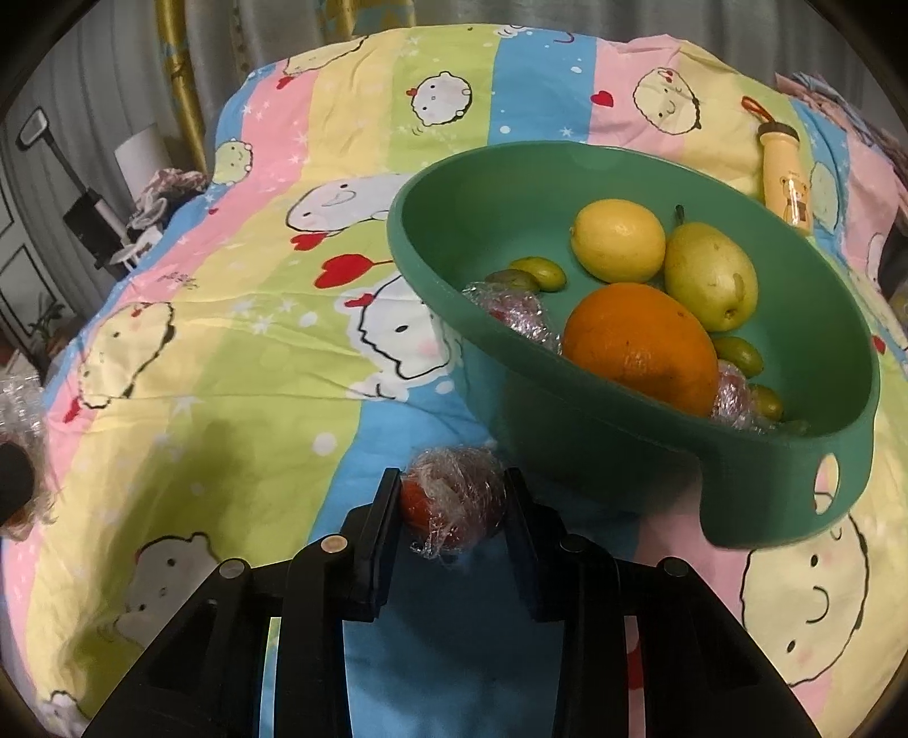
### Depth check: which is nearer the camera, the plastic-wrapped red fruit or the smooth yellow lemon? Tell me briefly.
That's the plastic-wrapped red fruit.

### 1.8 centimetres: is the plastic-wrapped red fruit wider than that? True or false?
true

### Quick one: depth of the bedspread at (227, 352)? Tell me briefly.
Depth: 18.8 centimetres.

### Give me the direct distance from the smooth yellow lemon at (617, 240) to the plastic-wrapped red fruit at (454, 508). Tell me briefly.
Estimated: 16.0 centimetres.

